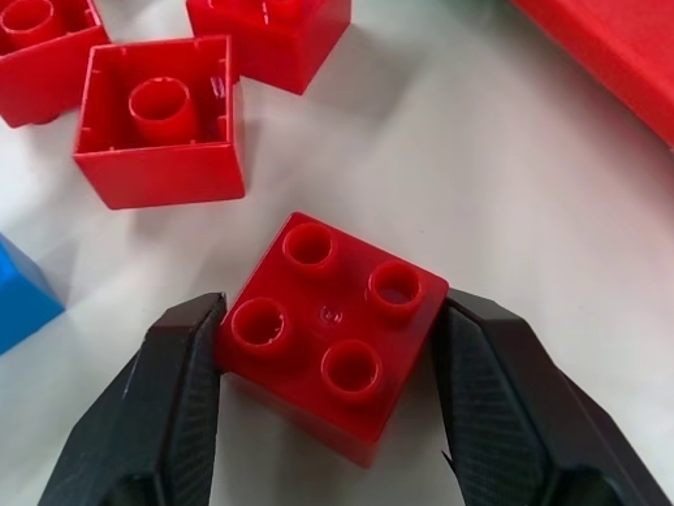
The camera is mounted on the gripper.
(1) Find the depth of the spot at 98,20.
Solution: Approximately 0.115 m.
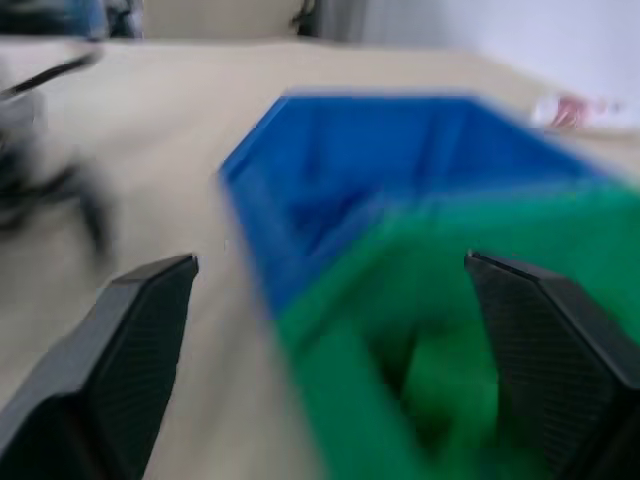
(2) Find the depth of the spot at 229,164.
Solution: Approximately 0.225 m.
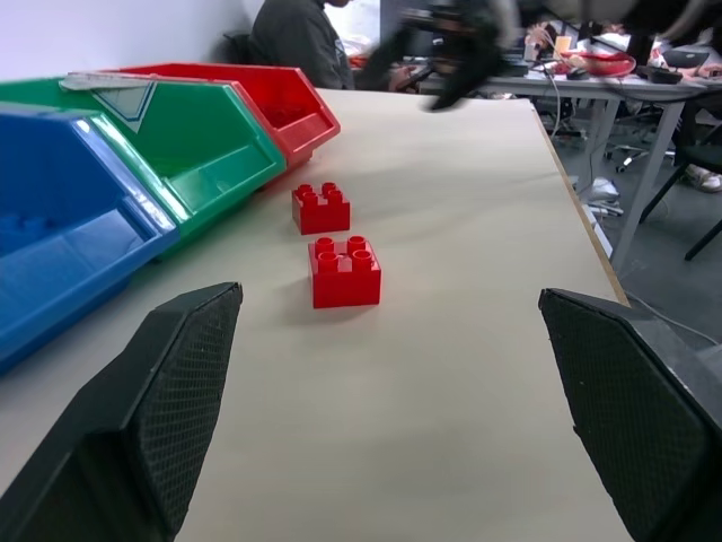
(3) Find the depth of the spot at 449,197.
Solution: Approximately 0.342 m.
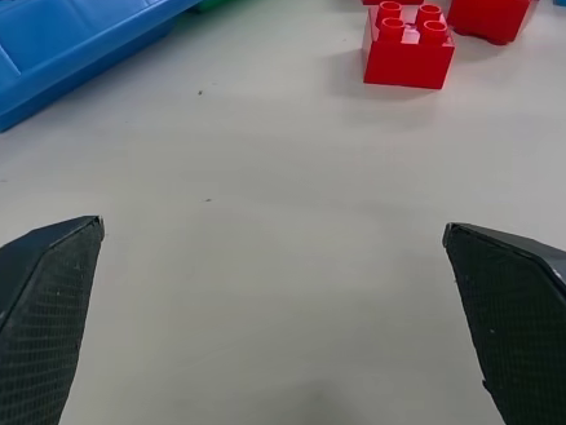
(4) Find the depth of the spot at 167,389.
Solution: Approximately 0.108 m.
